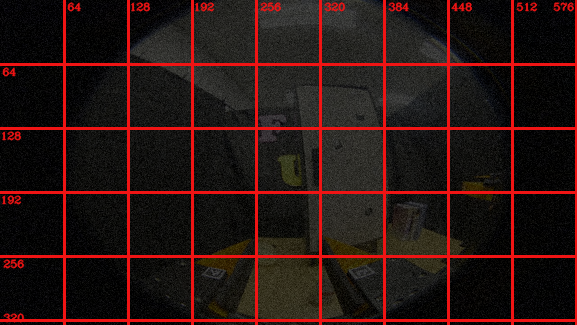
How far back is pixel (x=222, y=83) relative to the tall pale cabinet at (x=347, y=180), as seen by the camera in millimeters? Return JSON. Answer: {"result_mm": 1461}
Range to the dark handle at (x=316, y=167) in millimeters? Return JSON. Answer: {"result_mm": 538}
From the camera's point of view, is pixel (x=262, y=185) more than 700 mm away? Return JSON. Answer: {"result": true}
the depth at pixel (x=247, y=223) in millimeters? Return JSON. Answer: {"result_mm": 1138}
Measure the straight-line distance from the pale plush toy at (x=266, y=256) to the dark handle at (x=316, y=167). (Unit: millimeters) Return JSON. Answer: {"result_mm": 531}
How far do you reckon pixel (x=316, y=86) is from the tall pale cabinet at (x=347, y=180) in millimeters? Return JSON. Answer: {"result_mm": 523}
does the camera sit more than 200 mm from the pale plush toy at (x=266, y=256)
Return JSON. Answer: {"result": true}
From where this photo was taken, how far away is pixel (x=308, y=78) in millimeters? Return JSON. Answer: {"result_mm": 2521}
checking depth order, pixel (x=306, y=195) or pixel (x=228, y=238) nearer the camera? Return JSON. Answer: {"result": "pixel (x=306, y=195)"}
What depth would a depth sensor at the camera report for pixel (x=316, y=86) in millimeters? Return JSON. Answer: {"result_mm": 610}
